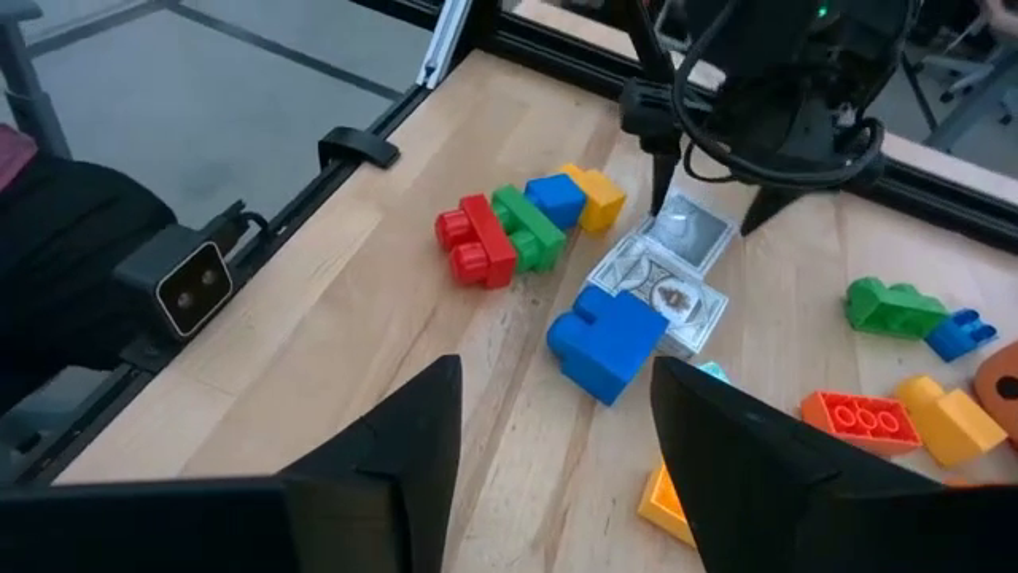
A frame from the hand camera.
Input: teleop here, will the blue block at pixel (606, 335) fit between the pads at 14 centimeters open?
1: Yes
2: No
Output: 1
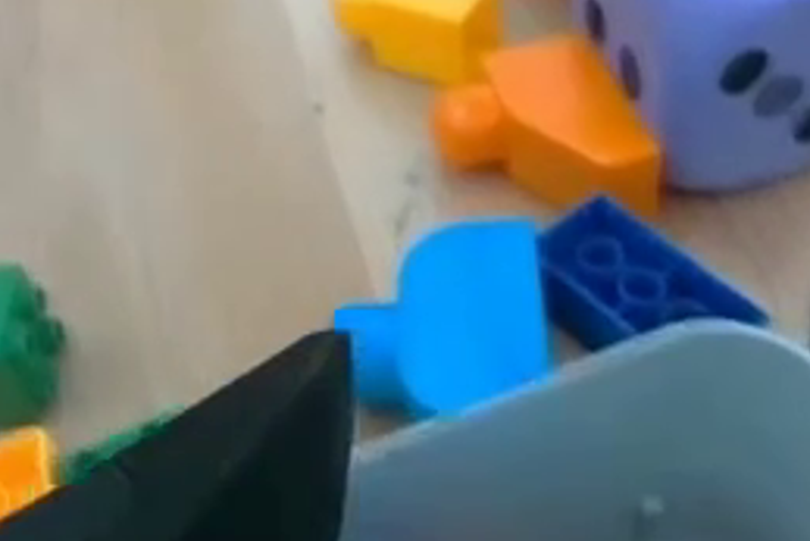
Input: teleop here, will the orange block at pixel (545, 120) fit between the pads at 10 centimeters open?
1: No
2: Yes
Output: 2
